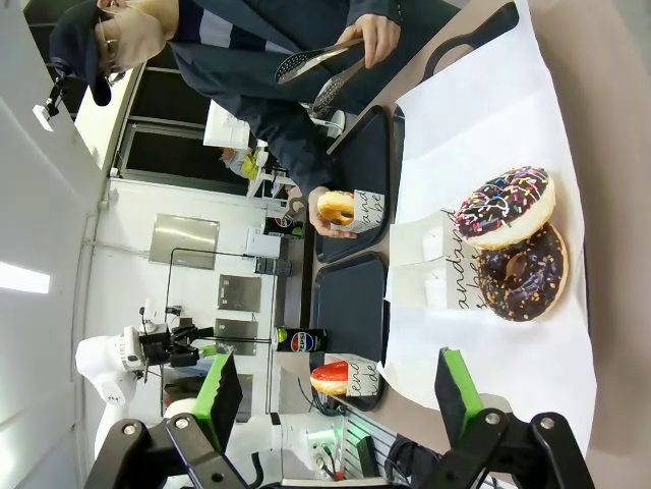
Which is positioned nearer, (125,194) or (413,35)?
(413,35)

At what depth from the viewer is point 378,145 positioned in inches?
24.35

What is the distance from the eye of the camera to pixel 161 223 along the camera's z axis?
346.5cm

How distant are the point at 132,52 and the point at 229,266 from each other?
316.8 centimetres

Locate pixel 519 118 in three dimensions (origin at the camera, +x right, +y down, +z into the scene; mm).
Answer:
(192, -132, 306)

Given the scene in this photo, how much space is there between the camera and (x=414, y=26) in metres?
0.577

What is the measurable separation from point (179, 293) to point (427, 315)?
3.399m

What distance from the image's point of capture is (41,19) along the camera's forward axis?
88.54 inches

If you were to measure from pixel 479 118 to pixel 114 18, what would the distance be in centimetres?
59.8

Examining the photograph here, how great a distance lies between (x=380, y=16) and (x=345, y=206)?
301 mm

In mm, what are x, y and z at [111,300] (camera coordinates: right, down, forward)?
(-2065, 434, 3265)

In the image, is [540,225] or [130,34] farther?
[130,34]

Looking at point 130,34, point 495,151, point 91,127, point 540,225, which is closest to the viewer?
point 540,225

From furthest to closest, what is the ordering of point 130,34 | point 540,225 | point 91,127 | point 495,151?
point 91,127, point 130,34, point 495,151, point 540,225

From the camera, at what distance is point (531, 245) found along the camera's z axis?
0.256 m

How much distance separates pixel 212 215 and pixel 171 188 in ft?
1.673

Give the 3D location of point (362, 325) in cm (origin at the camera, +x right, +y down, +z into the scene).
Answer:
(7.1, 11.5, 60.9)

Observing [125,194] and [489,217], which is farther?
[125,194]

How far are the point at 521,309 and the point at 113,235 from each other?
379.8cm

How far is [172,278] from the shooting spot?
345.1 cm

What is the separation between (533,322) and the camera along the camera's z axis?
0.275 m

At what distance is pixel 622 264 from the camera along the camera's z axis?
210 mm

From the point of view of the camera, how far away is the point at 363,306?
61.8cm
